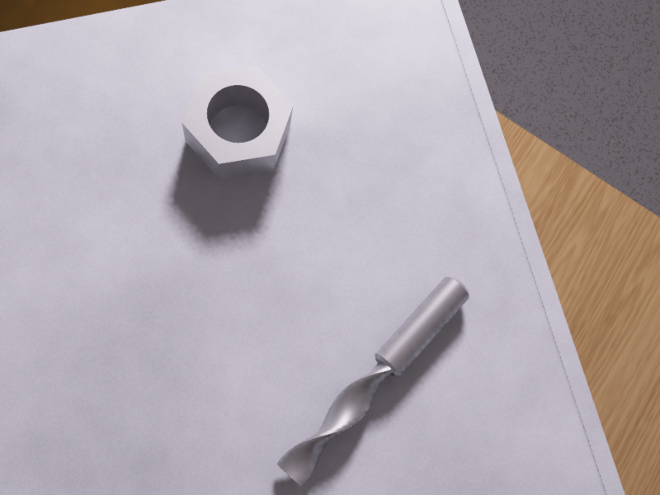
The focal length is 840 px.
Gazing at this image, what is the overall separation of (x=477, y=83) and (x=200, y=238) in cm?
13.8

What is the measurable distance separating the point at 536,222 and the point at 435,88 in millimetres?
686

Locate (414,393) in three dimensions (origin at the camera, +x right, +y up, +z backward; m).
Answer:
(0.033, -0.058, -0.332)

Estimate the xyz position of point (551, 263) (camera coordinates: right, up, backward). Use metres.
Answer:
(0.266, -0.019, -1.008)

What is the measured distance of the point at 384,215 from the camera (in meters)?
0.348

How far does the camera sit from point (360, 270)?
1.121ft

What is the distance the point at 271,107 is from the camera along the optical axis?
0.333 m

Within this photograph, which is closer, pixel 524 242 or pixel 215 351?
pixel 215 351

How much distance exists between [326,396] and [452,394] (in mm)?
50

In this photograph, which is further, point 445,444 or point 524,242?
point 524,242

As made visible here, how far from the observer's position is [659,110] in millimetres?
1782

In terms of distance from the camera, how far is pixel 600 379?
3.214 ft

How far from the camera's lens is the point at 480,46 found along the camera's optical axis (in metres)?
1.775

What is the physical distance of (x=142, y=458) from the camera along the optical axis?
0.316 m

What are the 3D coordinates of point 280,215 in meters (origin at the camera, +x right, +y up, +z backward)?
(-0.020, 0.013, -0.344)

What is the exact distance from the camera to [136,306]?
32.9 cm

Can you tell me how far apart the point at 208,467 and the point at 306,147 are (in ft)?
0.442

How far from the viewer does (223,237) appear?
1.113 feet

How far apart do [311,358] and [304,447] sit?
0.036 meters

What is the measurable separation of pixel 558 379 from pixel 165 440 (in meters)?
0.158
